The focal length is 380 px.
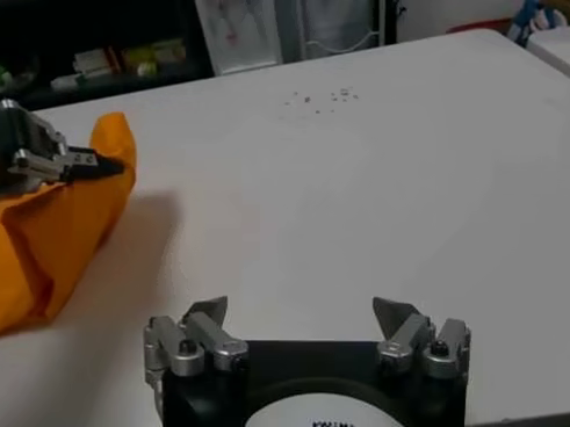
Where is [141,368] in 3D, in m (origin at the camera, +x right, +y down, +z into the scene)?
(-0.107, 0.115, 0.279)

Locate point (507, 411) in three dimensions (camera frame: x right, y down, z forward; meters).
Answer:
(0.131, 0.117, 0.222)

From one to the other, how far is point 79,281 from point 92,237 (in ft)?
0.16

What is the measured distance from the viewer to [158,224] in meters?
0.40

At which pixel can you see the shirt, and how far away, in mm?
[35,250], 288 mm

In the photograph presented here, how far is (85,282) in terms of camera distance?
13.89 inches

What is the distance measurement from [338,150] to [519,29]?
70.12 inches

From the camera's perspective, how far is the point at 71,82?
1.76m

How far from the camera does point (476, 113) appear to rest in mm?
465

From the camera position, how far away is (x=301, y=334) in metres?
0.28

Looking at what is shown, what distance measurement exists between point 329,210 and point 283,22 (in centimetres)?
170.0

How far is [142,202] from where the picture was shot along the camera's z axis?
434mm

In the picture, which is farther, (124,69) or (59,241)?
(124,69)

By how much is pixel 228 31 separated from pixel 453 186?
4.676 ft

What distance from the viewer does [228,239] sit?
0.37 m

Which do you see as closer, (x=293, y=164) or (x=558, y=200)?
(x=558, y=200)

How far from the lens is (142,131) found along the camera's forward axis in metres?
0.56

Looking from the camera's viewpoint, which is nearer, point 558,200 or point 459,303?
point 459,303
